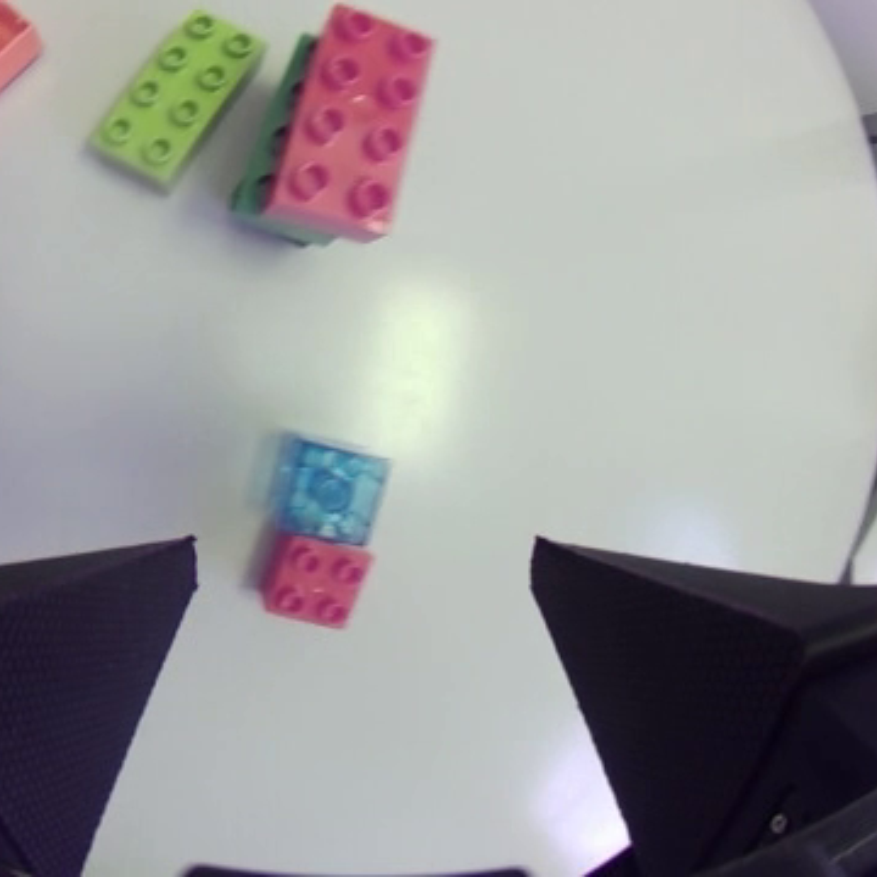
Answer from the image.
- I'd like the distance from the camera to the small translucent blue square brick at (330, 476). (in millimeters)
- Approximately 184 millimeters.
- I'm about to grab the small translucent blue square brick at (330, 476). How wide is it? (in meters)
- Close to 0.034 meters.
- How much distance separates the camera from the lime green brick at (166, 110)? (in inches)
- 6.1 inches, roughly.
